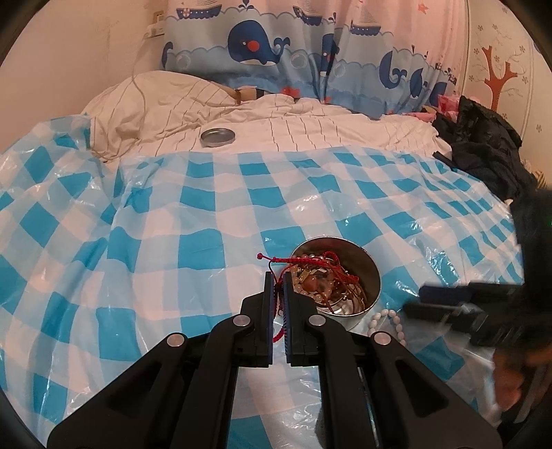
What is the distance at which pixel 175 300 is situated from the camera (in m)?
0.192

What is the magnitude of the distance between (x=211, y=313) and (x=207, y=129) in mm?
586

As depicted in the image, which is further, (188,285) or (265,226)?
(265,226)

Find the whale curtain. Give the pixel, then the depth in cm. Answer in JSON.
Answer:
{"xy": [310, 69], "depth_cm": 77.8}

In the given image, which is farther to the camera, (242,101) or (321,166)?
(242,101)

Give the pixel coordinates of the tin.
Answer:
(348,312)

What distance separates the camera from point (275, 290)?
0.114 metres

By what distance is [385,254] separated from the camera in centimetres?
25.2

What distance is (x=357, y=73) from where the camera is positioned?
736mm

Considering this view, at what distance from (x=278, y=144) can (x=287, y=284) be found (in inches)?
19.95

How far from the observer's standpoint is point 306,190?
1.157ft

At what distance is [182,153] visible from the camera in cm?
40.9

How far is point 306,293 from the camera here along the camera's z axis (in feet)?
0.654

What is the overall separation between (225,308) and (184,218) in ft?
0.460

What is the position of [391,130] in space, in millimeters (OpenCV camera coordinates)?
(467, -378, 698)

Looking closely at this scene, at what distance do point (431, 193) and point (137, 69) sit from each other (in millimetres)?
1232

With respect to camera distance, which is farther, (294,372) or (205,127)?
(205,127)

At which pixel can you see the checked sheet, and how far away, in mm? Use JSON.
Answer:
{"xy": [193, 221], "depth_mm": 272}

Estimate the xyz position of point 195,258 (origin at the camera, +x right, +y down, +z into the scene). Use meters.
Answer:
(-0.091, 0.039, 0.233)

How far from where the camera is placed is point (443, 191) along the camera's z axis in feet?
1.414
